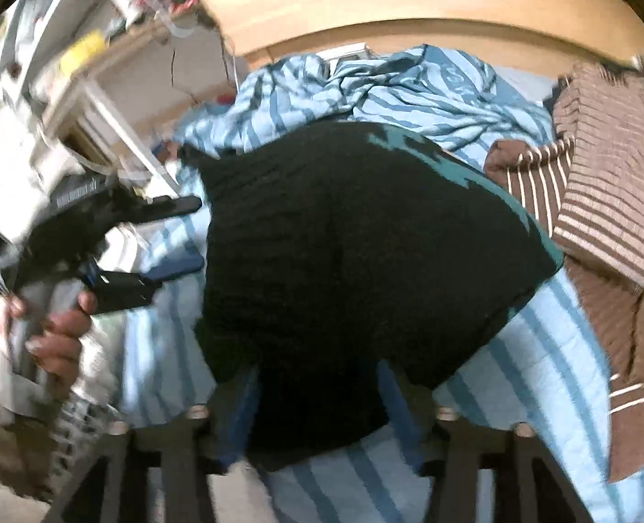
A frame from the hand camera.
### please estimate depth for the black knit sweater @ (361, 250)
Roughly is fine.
Approx. 15 centimeters

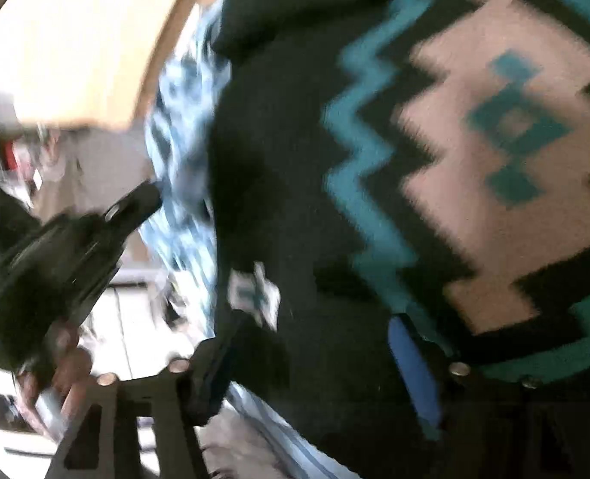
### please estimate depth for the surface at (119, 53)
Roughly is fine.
Approx. 34 centimeters

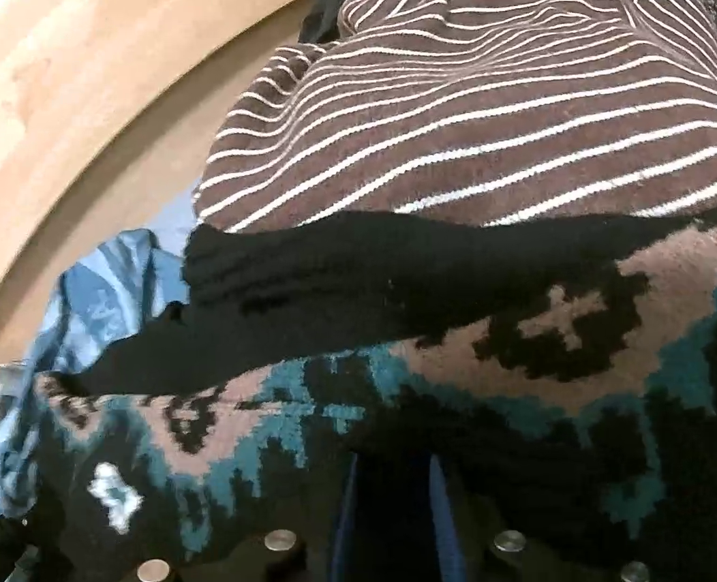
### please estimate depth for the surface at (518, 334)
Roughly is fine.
Approx. 10 centimeters

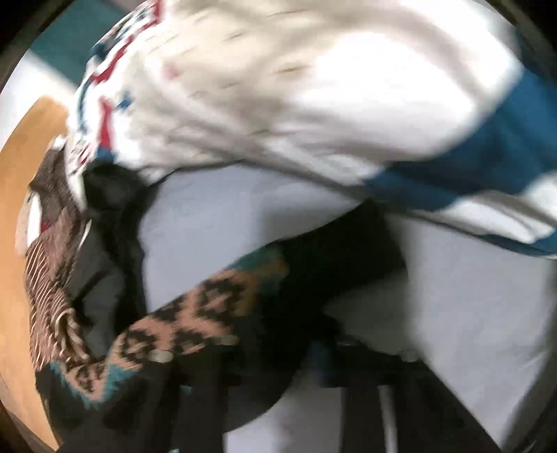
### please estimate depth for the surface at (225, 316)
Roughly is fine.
Approx. 9 centimeters

